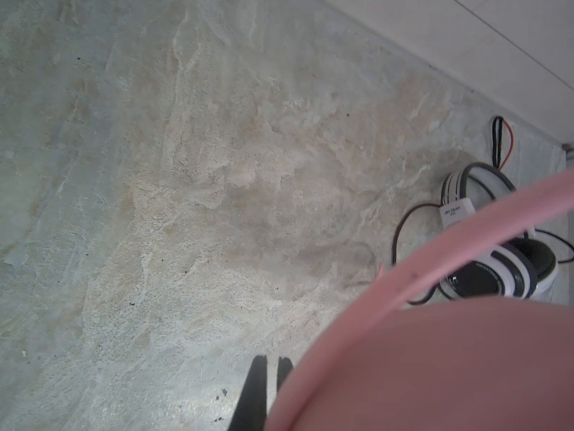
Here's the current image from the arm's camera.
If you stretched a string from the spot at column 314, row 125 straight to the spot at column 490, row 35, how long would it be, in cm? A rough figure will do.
The distance is about 34 cm.
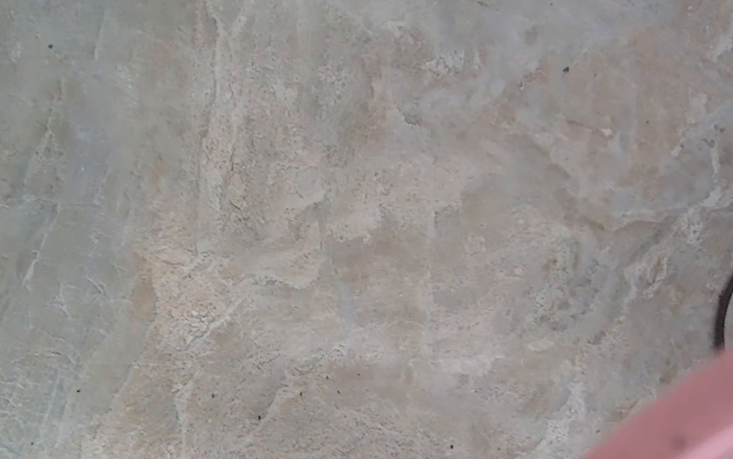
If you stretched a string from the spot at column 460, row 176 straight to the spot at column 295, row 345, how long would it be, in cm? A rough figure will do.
The distance is about 15 cm.
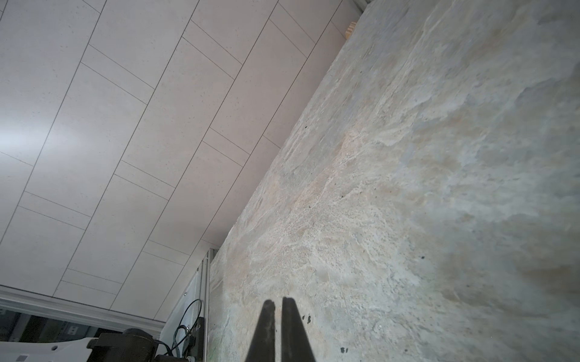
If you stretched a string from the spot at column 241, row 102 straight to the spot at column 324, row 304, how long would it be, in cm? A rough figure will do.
The distance is about 47 cm.
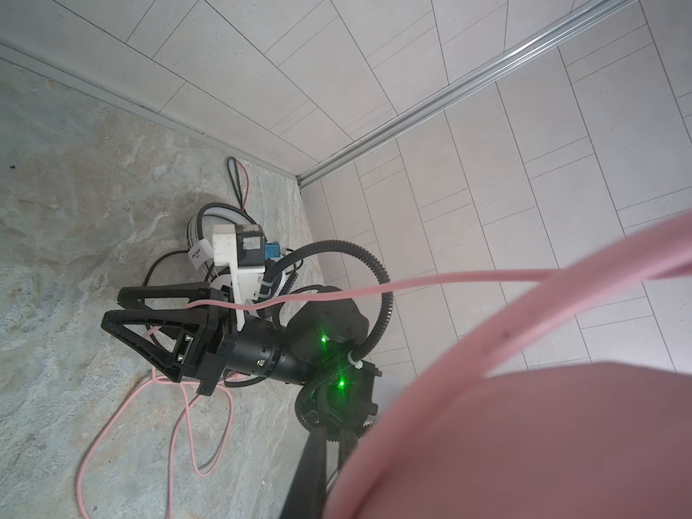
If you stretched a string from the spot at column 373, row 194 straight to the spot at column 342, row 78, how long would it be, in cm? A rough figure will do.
The distance is about 32 cm.
